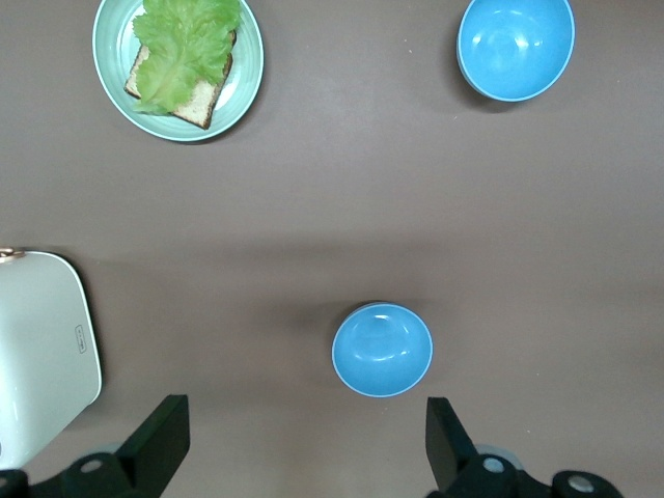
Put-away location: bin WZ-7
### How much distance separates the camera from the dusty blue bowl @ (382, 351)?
57.7 cm

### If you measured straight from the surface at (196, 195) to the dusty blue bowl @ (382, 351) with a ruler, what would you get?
33.5 cm

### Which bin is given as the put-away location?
The put-away location is bin WZ-7.

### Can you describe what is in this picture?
A robot gripper is above a grey surface holding two blue bowls, a pale green plate with bread and lettuce, and part of a rounded white appliance.

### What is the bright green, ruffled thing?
It is a leaf of lettuce.

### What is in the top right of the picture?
A blue bowl

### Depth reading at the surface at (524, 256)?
56.2 cm

